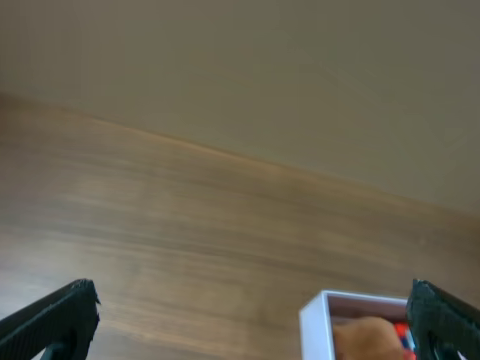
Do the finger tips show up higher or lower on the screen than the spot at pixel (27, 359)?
higher
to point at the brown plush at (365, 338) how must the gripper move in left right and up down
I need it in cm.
14.6cm right, then 29.8cm down
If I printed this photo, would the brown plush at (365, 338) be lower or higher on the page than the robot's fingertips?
lower
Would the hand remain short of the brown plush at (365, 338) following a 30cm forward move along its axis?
no
